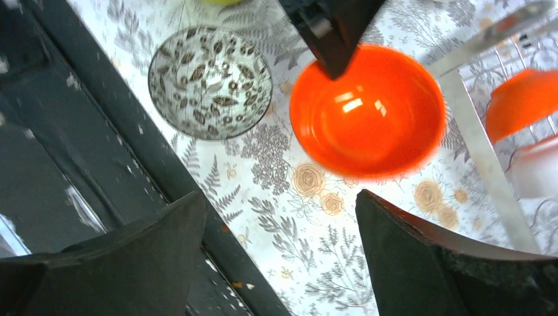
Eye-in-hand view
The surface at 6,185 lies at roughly 26.2 centimeters from the camera.
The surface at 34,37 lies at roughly 29.0 centimeters from the camera.
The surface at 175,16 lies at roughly 33.4 centimeters from the camera.
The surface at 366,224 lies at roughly 13.1 centimeters from the camera.
